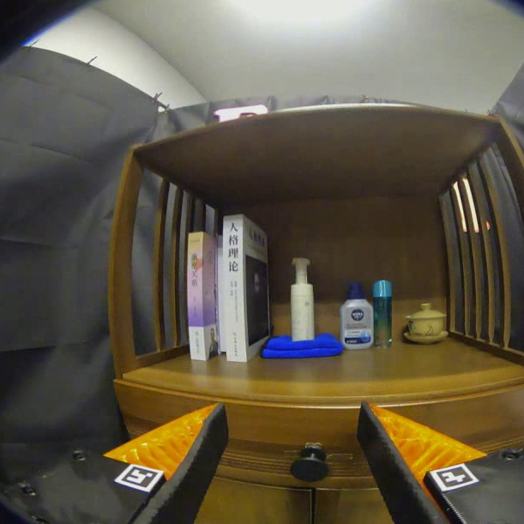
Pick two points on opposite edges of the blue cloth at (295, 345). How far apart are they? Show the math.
Real size ≈ 12.7 cm
Endpoints: (265, 347), (340, 344)
Size in pixels = sqrt((340 - 265)^2 + (347 - 344)^2) = 75 px
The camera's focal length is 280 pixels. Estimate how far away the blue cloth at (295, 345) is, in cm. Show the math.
Distance from the camera = focal length * real size / size in pixels = 280 * 12.7 / 75 = 47.4 cm
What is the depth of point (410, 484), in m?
0.07
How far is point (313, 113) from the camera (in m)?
0.29
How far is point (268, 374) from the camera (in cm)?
36.2
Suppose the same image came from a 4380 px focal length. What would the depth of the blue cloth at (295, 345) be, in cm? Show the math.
Distance from the camera = focal length * real size / size in pixels = 4380 * 12.7 / 75 = 741.7 cm
